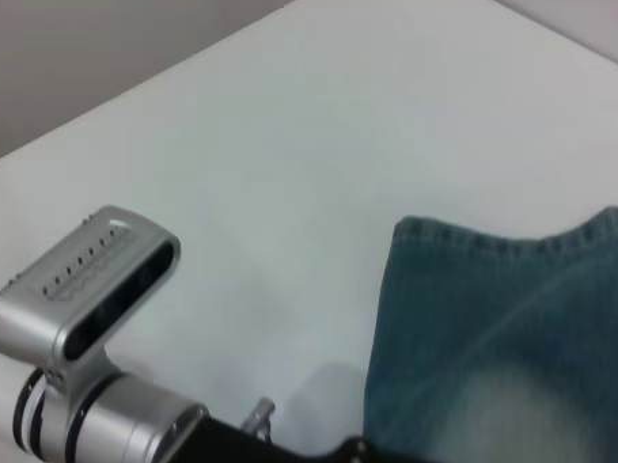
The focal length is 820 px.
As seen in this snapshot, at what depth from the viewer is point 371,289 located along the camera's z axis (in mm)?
572

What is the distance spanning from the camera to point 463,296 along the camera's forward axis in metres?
0.54

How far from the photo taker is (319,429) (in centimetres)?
50.5

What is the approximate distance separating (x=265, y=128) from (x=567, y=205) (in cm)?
28.8

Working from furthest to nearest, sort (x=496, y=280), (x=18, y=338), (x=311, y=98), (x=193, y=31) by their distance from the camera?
(x=193, y=31) → (x=311, y=98) → (x=496, y=280) → (x=18, y=338)

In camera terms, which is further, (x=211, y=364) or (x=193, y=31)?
(x=193, y=31)

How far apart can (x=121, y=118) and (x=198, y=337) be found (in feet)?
1.08

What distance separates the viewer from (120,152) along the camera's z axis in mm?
790

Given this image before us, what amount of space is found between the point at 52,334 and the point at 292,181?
34.7 cm

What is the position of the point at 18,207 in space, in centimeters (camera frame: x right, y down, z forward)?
(-27.4, -2.3, 77.6)

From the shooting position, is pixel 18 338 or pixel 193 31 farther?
pixel 193 31

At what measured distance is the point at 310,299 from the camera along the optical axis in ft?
1.92

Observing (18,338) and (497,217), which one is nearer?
(18,338)

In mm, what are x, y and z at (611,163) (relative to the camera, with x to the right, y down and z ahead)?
(213, -48, 588)

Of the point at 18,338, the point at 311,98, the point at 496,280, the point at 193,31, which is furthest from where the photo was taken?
the point at 193,31

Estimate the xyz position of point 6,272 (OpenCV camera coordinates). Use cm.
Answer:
(-26.2, 3.5, 71.1)

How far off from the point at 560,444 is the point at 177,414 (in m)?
0.21

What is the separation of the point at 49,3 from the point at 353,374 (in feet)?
2.61

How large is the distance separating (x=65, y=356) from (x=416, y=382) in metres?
0.23

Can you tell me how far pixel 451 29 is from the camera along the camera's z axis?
765 millimetres

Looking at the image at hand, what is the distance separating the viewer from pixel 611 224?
54.2 centimetres

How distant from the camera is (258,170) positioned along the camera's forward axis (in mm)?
706

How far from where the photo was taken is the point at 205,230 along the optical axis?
671 millimetres
